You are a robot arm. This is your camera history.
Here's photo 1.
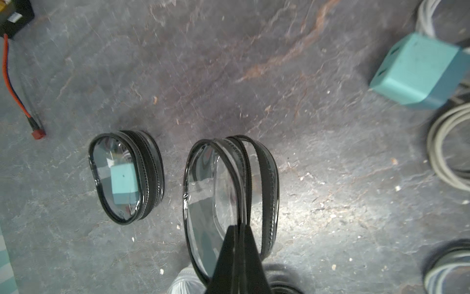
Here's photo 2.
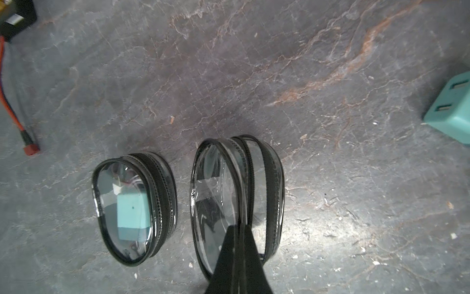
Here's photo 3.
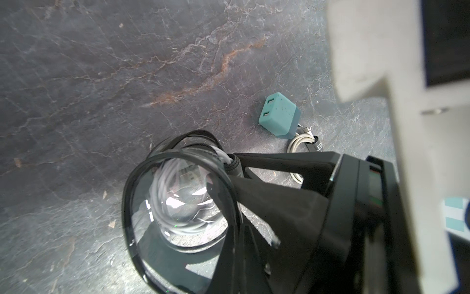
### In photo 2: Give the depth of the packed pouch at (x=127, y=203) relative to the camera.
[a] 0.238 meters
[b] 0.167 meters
[b] 0.167 meters

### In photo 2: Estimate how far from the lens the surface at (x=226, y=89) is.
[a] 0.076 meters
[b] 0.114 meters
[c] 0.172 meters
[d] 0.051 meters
[c] 0.172 meters

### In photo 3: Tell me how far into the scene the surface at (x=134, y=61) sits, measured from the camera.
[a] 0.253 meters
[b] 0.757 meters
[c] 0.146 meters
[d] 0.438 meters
[c] 0.146 meters

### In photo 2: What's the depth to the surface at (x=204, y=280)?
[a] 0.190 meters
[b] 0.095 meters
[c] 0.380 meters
[a] 0.190 meters

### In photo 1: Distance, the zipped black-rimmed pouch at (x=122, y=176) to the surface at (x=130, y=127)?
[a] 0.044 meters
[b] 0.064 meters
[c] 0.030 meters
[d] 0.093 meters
[b] 0.064 meters

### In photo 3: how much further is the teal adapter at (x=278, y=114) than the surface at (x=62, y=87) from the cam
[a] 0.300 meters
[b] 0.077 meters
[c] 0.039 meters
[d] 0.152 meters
[b] 0.077 meters

